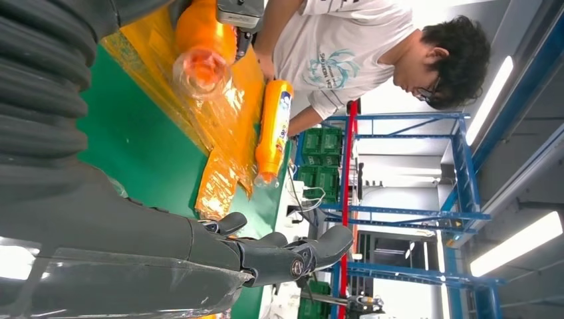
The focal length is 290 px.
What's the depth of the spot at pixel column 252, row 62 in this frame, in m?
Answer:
0.773
